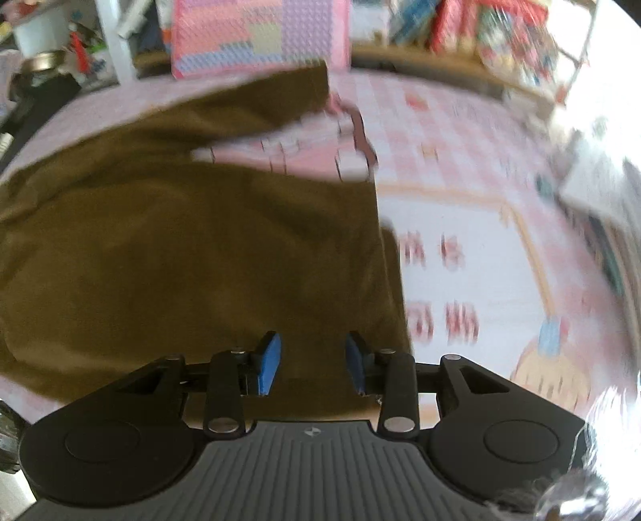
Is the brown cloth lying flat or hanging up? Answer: The brown cloth is lying spread out on the table, with some creases in it.
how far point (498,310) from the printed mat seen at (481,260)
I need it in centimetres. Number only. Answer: 4.8
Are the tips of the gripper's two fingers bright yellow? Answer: No, the inner tips of the gripper's fingers are blue.
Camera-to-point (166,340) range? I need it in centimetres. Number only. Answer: 15.4
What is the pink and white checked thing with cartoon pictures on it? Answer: It is a printed mat or cover lying on the table.
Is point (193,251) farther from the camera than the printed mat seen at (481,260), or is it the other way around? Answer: printed mat seen at (481,260)
